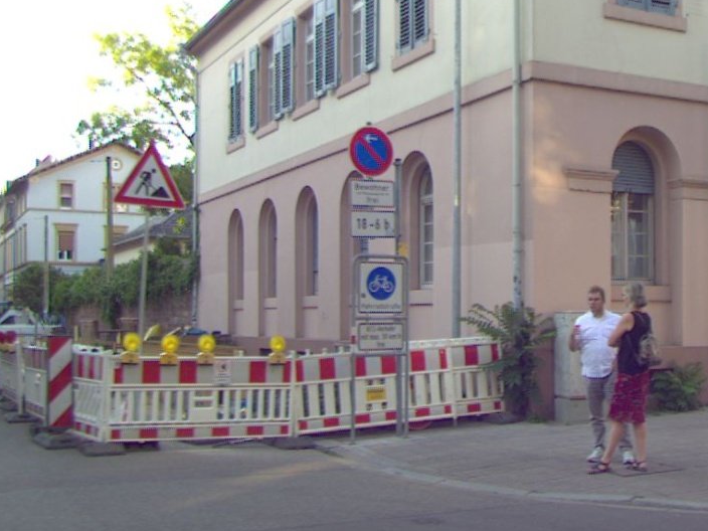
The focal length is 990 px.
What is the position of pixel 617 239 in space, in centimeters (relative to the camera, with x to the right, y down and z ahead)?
(390, -36, 1428)

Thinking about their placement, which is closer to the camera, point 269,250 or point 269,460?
point 269,460

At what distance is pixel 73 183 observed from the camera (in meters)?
72.4

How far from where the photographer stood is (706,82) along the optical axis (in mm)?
14320

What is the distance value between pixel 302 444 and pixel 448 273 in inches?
160

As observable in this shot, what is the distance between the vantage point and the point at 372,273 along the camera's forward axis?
38.6 ft

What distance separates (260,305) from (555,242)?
11.6 m

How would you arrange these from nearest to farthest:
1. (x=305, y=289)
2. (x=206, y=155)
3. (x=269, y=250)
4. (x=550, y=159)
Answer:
(x=550, y=159)
(x=305, y=289)
(x=269, y=250)
(x=206, y=155)

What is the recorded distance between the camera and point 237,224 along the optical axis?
26.0 meters

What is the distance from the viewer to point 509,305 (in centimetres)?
1310

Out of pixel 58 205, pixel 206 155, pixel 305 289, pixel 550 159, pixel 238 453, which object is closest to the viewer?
pixel 238 453

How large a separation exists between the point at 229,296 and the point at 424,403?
13943 mm

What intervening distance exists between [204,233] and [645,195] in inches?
606

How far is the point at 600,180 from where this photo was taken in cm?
1351

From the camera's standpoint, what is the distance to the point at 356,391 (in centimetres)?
1228

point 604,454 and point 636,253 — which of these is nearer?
point 604,454

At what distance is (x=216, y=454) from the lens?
33.1 ft

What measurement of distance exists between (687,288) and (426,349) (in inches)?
170

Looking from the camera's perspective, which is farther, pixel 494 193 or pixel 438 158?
pixel 438 158

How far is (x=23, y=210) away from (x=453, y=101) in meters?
61.6

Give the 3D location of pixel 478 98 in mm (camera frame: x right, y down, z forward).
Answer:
(1816, -2331, 14301)

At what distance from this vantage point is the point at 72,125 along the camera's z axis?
124 feet

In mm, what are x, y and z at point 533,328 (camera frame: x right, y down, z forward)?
(2412, 807, 13046)
